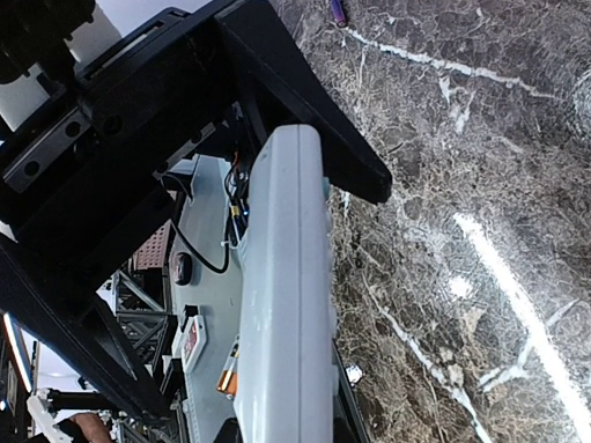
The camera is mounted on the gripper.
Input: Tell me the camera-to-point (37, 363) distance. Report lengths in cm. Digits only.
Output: 283.1
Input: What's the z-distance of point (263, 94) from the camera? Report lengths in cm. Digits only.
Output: 13.7
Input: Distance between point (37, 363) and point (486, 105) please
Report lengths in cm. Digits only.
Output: 378.2
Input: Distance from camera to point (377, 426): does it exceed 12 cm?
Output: Yep
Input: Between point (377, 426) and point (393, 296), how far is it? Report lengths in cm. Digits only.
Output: 9.5
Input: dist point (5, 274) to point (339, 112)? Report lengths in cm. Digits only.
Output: 10.7
